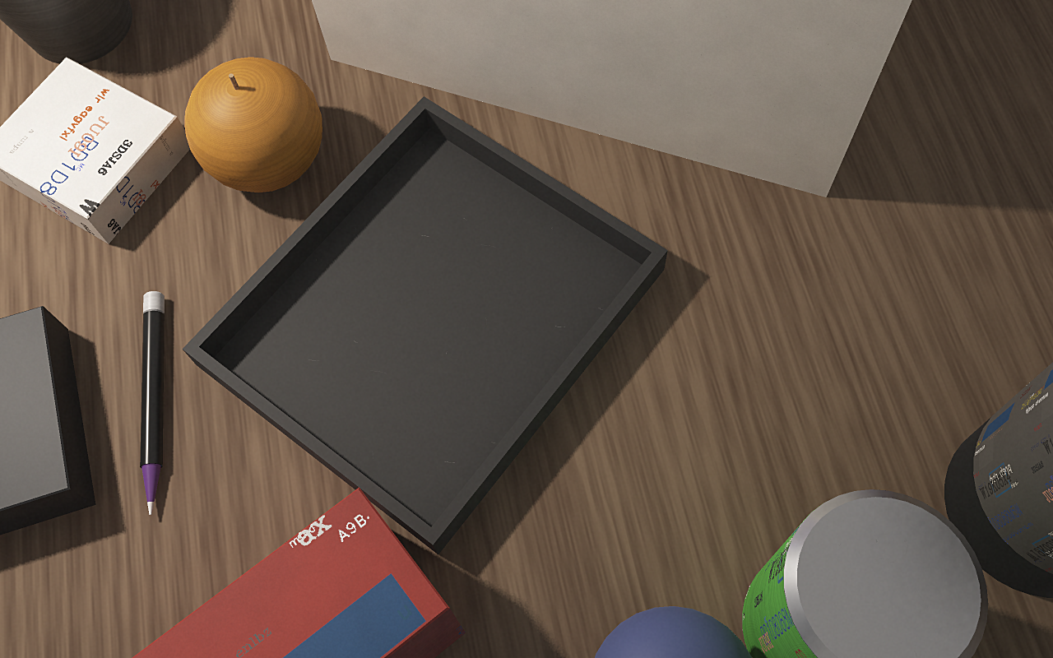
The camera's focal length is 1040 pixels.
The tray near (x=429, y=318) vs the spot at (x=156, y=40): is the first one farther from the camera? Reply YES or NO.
NO
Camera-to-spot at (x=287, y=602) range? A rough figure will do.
42 cm
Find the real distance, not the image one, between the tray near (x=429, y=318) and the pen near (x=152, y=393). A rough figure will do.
15 cm
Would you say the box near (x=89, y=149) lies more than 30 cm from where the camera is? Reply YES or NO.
YES
